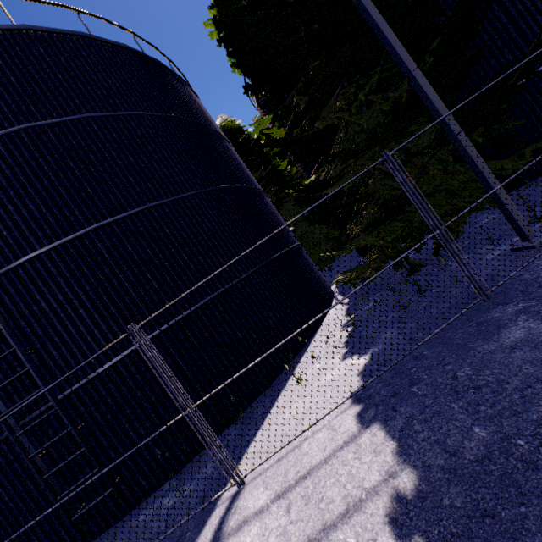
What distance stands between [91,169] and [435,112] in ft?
27.5

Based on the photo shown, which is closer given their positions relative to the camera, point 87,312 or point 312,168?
point 87,312

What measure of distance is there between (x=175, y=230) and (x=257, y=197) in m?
4.74

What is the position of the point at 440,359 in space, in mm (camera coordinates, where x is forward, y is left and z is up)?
(4129, -2587, -1348)

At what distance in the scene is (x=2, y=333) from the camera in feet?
19.6

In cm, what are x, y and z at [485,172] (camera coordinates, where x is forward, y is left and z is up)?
(548, -434, 199)

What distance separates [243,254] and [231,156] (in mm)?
8789

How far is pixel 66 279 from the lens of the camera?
6406mm

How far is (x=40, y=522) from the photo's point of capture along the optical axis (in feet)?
19.0

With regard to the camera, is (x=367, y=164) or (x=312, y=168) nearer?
(x=367, y=164)

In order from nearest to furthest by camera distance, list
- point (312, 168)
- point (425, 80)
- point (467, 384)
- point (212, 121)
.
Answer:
point (467, 384) < point (425, 80) < point (212, 121) < point (312, 168)

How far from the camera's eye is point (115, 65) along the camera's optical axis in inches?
353

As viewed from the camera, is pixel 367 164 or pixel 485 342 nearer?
pixel 485 342

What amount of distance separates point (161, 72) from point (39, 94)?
5.04 m

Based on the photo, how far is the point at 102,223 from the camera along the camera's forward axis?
22.7 feet

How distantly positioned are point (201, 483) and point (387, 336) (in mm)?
4702

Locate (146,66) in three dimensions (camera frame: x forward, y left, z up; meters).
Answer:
(10.13, 4.64, 7.65)

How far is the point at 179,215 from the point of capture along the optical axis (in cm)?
802

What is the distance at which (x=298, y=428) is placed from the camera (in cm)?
482

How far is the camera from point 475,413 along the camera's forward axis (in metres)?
3.11

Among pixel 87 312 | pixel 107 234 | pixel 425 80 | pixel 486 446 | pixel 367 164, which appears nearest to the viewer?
pixel 486 446

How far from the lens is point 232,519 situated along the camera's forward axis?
388cm

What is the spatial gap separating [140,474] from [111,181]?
726cm
